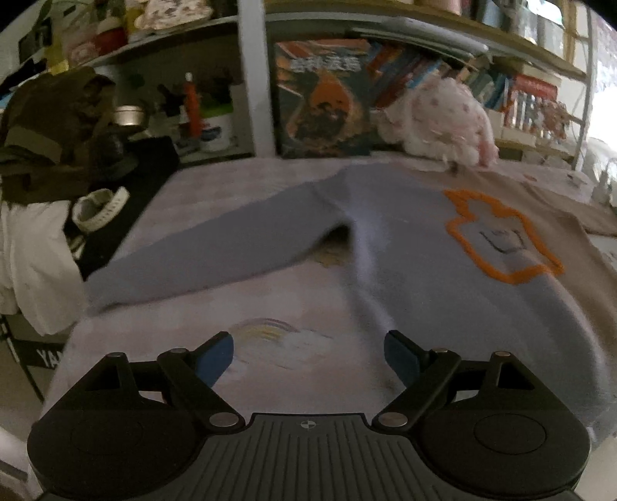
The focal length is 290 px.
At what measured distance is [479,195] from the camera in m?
0.353

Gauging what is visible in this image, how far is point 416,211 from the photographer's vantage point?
0.332 meters

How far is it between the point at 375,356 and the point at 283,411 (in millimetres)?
77

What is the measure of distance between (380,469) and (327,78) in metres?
0.539

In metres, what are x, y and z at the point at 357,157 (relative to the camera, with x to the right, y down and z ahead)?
(0.087, -0.199, 0.498)

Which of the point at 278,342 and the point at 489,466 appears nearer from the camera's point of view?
the point at 489,466

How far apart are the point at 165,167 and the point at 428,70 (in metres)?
0.604

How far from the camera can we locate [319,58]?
416 millimetres

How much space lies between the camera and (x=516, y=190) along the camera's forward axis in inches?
15.53

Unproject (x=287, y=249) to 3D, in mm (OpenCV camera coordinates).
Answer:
(-23, -17, 301)

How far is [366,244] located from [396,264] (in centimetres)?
4.1

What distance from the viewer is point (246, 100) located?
51.3cm

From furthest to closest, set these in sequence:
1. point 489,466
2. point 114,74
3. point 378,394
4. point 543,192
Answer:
point 114,74, point 543,192, point 378,394, point 489,466

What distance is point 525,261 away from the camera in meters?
0.254

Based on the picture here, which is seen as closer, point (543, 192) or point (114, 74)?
point (543, 192)

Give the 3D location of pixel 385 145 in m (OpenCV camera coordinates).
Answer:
(0.155, -0.244, 0.536)

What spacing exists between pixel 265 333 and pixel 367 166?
317 mm

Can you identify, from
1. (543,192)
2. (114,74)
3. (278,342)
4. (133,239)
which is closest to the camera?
(278,342)

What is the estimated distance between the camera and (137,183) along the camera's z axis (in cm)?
39.6

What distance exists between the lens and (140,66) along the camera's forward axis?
57.2cm

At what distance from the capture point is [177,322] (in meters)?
0.230

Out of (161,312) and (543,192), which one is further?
(543,192)

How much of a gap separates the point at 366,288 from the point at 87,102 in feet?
1.798
